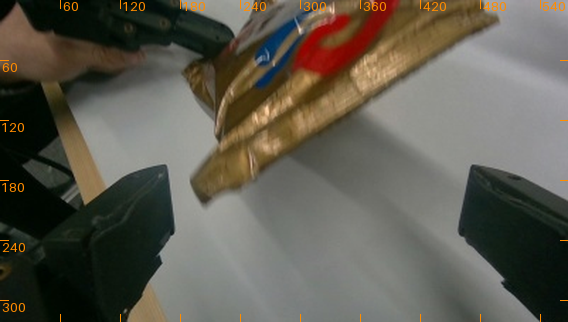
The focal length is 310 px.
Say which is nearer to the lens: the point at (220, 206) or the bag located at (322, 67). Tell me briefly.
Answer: the bag located at (322, 67)
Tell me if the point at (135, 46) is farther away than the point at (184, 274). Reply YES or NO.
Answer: YES
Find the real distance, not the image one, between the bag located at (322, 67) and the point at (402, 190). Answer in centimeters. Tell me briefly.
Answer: About 7.9 cm, straight-line.
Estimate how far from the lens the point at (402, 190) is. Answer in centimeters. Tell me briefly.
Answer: It's about 14.6 cm away.
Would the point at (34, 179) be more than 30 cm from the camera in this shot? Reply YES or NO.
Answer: YES
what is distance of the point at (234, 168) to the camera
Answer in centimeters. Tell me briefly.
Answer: Its depth is about 9.6 cm.
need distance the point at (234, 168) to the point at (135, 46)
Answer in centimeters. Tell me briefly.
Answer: It's about 16.0 cm.
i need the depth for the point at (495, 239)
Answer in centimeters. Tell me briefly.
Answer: Looks like 7.7 cm.
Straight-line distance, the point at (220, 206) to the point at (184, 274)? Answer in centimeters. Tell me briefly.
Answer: approx 4.1 cm
